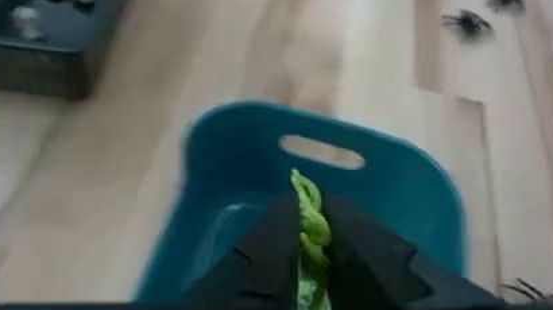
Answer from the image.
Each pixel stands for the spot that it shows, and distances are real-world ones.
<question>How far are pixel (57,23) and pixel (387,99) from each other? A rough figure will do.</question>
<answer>~20 cm</answer>
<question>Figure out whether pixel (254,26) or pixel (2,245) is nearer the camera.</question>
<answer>pixel (2,245)</answer>
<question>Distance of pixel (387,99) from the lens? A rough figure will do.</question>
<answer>~26 cm</answer>
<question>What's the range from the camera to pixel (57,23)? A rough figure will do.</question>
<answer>~25 cm</answer>
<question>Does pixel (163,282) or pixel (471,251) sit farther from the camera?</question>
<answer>pixel (471,251)</answer>
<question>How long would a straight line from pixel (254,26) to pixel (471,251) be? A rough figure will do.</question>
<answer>~18 cm</answer>
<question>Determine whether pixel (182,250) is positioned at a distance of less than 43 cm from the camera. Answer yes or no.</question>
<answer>yes</answer>
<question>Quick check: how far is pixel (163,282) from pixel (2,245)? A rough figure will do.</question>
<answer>~8 cm</answer>
